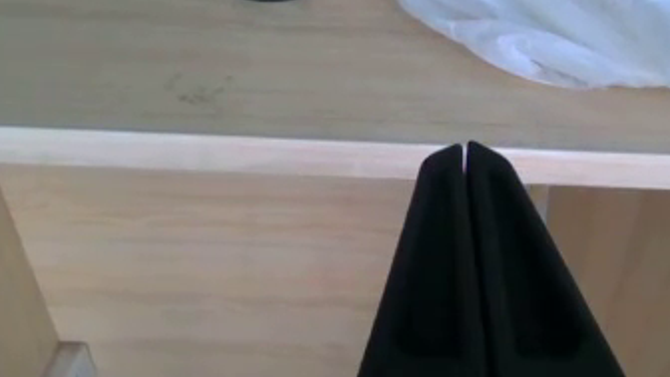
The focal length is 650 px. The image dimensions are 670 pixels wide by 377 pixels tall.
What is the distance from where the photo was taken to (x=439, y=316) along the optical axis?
7.4cm

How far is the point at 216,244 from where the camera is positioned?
949 millimetres

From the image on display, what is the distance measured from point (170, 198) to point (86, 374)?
39.6 cm

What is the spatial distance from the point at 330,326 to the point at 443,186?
964 millimetres

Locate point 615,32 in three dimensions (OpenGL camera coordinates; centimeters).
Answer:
(12.0, 6.7, -26.9)

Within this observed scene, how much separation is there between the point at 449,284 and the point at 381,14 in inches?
12.47

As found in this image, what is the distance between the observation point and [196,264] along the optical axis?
3.194 feet

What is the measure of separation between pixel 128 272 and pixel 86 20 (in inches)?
26.93

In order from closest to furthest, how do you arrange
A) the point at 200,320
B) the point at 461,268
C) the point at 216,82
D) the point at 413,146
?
the point at 461,268
the point at 413,146
the point at 216,82
the point at 200,320

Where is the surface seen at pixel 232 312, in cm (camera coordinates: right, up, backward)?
(-15.7, -19.2, -102.9)

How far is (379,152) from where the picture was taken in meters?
0.26

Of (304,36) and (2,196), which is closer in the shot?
(304,36)

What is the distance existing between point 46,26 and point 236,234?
593 mm

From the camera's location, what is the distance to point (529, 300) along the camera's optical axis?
7.6cm

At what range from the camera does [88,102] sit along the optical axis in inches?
11.60

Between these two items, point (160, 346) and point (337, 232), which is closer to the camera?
point (337, 232)

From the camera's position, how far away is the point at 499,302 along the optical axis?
0.243 ft

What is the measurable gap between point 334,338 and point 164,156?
0.81 meters

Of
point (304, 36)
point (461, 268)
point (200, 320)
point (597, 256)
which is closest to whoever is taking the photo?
point (461, 268)

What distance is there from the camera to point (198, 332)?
106.4cm

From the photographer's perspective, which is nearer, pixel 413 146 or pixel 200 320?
pixel 413 146

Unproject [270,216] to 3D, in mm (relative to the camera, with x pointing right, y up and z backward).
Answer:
(-88, -39, -910)

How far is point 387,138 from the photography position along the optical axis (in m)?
0.27
